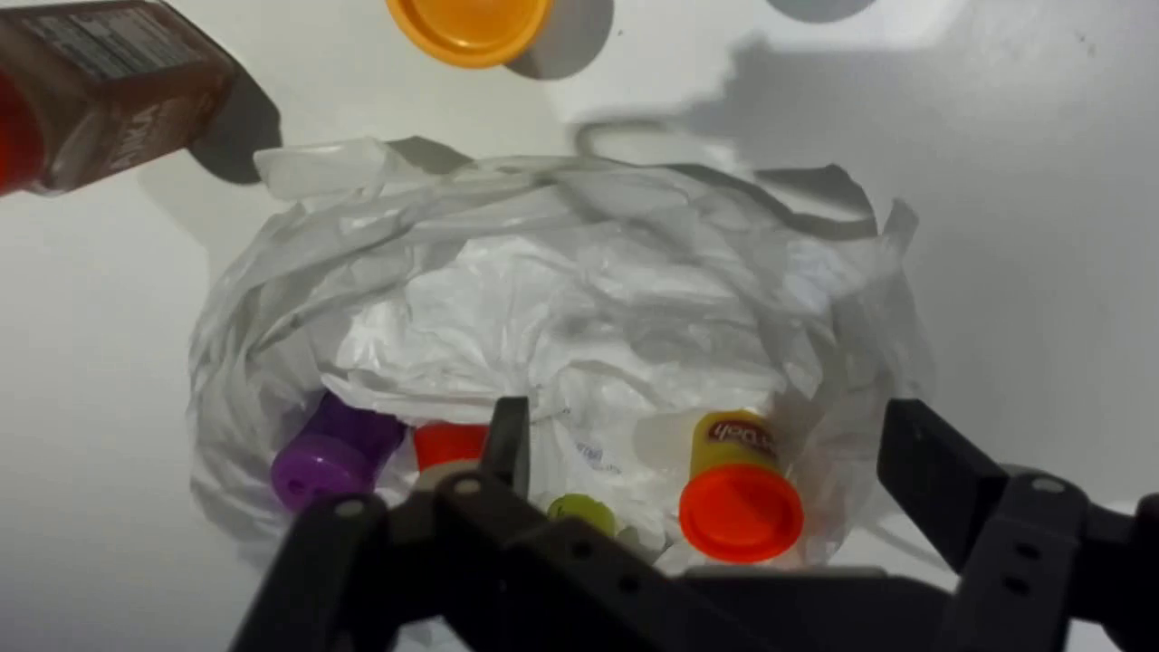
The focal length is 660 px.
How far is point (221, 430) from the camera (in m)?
0.271
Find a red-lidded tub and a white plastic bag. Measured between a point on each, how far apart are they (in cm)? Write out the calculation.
Red-lidded tub: pixel (742, 513), depth ~ 27.6 cm
White plastic bag: pixel (588, 281), depth ~ 28.3 cm
Difference in the image plane ~ 11.6 cm
Depth difference = 28.3 - 27.6 = 0.7 cm
Straight-line distance = sqrt(difference in the image plane**2 + depth difference**2) = sqrt(11.6**2 + 0.7**2) = 11.6 cm
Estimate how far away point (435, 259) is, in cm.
27.7
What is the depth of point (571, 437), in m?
0.327
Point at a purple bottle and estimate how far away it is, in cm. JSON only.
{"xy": [330, 452], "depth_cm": 29.3}
